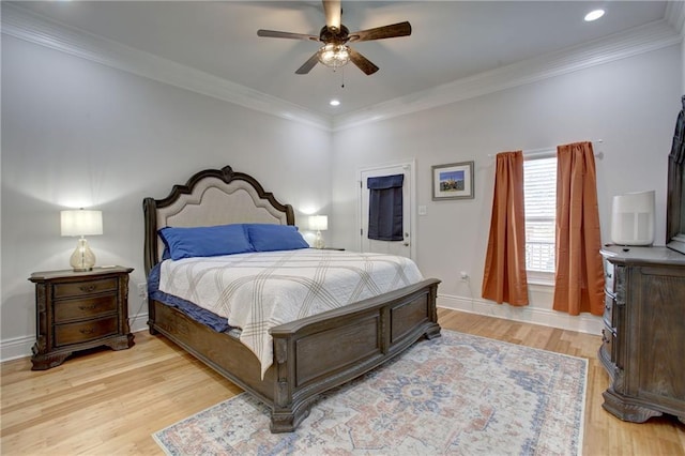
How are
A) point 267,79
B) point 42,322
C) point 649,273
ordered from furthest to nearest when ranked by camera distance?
1. point 267,79
2. point 42,322
3. point 649,273

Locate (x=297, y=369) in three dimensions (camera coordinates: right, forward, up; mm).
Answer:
(-266, 1893, -828)

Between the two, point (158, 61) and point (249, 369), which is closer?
point (249, 369)

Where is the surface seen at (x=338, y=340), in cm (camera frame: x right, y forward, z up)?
(-2, 214, -75)

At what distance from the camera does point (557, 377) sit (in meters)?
2.37

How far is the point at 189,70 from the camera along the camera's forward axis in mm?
3746

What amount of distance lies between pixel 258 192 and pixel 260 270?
91.7 inches

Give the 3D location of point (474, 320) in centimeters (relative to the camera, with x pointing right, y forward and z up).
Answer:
(154, 377, -108)

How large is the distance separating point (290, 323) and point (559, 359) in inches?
90.8

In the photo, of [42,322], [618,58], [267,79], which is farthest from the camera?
[267,79]

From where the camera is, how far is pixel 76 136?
121 inches

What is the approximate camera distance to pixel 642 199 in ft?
8.51

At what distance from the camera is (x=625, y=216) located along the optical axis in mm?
2666

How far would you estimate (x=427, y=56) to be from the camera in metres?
3.44

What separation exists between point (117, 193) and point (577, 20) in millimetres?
4633

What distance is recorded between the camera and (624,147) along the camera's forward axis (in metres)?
3.13

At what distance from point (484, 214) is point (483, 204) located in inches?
4.7

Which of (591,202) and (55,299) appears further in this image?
(591,202)

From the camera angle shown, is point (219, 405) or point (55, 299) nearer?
point (219, 405)

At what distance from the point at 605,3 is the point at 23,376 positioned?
541cm

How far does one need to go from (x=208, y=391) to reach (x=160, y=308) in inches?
52.8

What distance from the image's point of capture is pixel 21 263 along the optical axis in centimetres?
279

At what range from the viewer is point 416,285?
2.94 m
